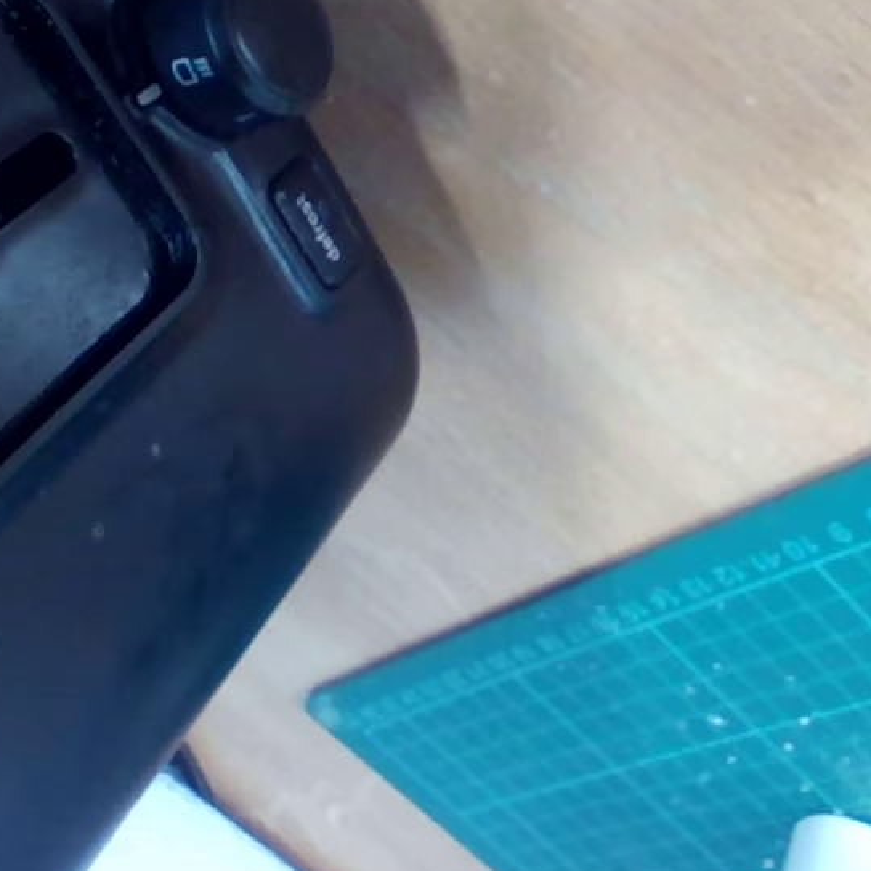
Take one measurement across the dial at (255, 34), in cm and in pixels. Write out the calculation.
Actual span ≈ 3.7 cm
Edge pixels: (145, 65), (323, 16)
Span in pixels = √((323 - 145)² + (65 - 16)²) = 185 px
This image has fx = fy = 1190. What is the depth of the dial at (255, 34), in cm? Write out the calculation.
Depth = focal length × actual span / span in pixels = 1190 × 3.7 / 185 = 23.8 cm
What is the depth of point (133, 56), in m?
0.230
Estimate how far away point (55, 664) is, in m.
0.206
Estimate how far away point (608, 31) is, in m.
0.276
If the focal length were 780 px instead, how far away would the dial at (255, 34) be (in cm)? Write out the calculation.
Depth = focal length × actual span / span in pixels = 780 × 3.7 / 185 = 15.6 cm
